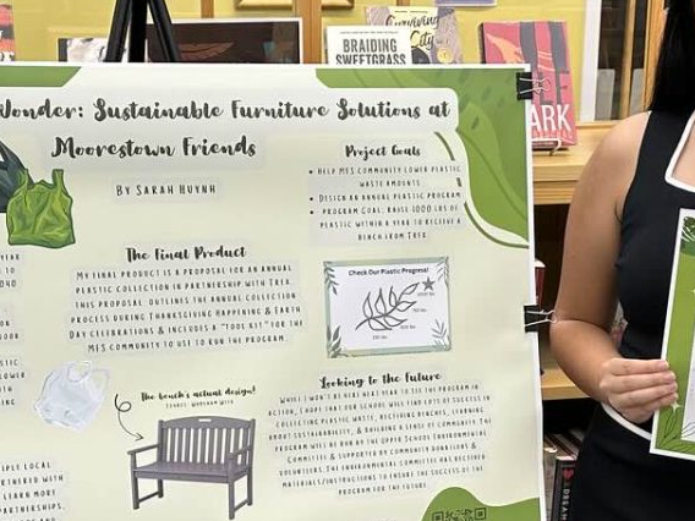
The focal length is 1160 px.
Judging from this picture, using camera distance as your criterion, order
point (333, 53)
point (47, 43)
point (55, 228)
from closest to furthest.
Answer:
point (55, 228) → point (333, 53) → point (47, 43)

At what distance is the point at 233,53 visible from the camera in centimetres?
188

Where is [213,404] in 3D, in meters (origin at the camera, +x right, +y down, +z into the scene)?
(-0.15, 0.16, 1.31)

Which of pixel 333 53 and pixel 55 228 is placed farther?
pixel 333 53

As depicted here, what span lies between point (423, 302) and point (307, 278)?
0.15 metres

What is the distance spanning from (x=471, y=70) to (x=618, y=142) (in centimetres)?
19

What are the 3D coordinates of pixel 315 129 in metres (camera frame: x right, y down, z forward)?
(-0.04, -0.15, 1.34)

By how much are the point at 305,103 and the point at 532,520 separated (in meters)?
0.58

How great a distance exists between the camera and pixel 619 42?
3.86 metres

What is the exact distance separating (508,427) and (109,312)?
1.65 ft

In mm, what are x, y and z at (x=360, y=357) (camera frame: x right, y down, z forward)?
(15, 114, 1355)

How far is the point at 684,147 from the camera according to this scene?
4.42 feet

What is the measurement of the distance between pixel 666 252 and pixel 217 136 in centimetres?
52

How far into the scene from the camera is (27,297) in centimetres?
125

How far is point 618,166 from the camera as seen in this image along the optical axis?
1377 mm

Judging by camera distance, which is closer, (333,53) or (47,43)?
(333,53)

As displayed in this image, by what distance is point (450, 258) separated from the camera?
1.39 m

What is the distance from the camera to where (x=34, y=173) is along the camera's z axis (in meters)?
1.25

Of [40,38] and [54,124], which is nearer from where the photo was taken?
[54,124]

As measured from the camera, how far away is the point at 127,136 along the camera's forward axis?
128 cm

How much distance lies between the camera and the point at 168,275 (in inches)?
51.0

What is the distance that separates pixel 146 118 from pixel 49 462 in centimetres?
39

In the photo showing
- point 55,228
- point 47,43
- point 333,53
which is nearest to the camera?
point 55,228
